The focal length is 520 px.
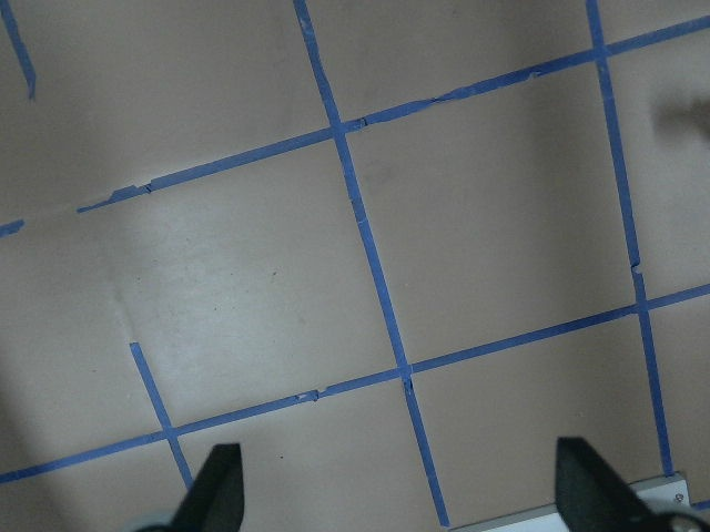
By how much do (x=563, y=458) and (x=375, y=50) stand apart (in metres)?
0.390

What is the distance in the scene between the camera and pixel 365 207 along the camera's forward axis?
47.6 centimetres

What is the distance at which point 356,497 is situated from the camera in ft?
1.785

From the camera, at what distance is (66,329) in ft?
1.640

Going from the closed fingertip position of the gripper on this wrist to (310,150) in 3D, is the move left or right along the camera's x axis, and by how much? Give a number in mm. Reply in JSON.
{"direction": "left", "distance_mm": 54}

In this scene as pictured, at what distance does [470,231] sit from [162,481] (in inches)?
16.01

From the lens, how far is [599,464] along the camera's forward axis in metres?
0.126

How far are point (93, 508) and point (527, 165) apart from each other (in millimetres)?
561

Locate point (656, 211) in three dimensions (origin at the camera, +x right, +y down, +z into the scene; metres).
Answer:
(0.277, -0.051, 0.478)

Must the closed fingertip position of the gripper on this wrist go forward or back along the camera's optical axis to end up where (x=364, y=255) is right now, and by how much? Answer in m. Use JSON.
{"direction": "forward", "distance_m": 0.326}

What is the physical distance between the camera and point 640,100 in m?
0.456

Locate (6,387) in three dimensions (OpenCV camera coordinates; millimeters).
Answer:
(-351, 122, 513)

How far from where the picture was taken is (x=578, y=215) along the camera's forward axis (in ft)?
1.571

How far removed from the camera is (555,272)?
491 millimetres

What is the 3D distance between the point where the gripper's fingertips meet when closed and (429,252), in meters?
0.338

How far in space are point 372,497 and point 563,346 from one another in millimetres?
252

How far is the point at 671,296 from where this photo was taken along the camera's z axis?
1.630 ft

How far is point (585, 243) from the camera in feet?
1.591

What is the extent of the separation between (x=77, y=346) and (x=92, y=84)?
0.811ft

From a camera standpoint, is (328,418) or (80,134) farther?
(328,418)

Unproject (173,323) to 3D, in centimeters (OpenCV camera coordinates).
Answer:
(-17.8, 5.5, 49.9)

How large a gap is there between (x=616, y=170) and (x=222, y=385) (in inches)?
16.78

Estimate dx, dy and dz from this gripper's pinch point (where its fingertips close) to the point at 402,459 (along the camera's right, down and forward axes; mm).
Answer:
(35, 143, 374)

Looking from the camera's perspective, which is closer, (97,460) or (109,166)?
(109,166)

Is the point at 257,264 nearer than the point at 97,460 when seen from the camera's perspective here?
Yes
